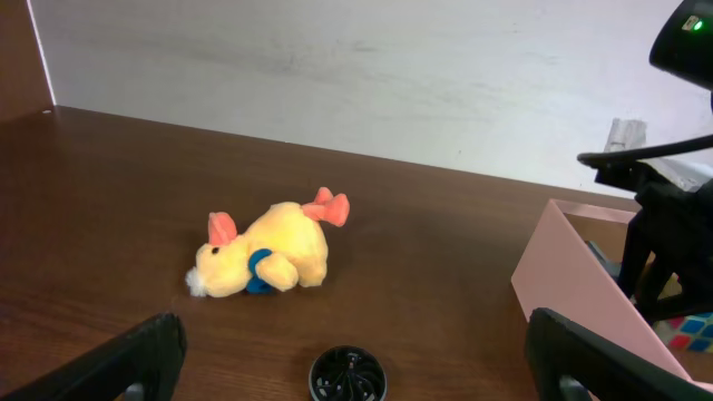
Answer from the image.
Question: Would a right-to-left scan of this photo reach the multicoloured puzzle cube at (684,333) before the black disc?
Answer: yes

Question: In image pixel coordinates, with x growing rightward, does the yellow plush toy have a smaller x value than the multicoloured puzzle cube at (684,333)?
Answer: yes

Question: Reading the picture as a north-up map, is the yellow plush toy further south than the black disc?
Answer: no

